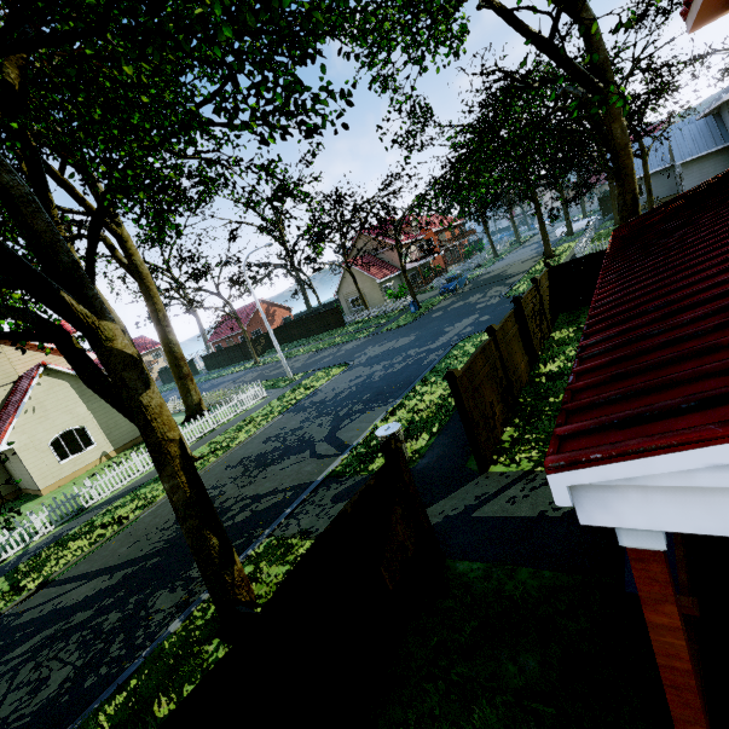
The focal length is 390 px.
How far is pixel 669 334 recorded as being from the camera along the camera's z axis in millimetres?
2152

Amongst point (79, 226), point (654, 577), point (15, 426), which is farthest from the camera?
point (15, 426)

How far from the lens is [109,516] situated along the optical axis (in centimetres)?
1398

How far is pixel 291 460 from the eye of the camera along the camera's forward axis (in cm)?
1279

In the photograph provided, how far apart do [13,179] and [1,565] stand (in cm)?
1460

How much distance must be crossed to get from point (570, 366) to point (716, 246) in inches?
335

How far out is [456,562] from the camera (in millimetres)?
5976

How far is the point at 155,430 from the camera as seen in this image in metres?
6.15

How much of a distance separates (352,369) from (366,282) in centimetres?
2388

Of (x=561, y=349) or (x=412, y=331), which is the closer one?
(x=561, y=349)

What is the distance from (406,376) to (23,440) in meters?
20.5

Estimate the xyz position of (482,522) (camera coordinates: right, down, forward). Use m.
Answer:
(1.99, 2.67, 6.55)

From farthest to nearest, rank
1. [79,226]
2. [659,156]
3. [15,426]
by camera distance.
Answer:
[659,156] > [15,426] > [79,226]

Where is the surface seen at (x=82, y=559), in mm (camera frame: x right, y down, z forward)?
(-8626, 5952, 11624)

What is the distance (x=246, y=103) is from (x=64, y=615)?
11630 mm

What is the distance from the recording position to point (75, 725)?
584cm

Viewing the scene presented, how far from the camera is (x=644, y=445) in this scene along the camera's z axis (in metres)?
1.39

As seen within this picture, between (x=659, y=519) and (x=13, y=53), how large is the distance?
6351 mm

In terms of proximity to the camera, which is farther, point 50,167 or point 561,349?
point 50,167

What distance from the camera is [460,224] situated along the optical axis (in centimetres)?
6839

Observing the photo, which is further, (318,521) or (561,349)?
(561,349)

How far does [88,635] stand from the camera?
791 cm

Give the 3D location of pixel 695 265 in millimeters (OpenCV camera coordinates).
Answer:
(2478, -742, 2951)
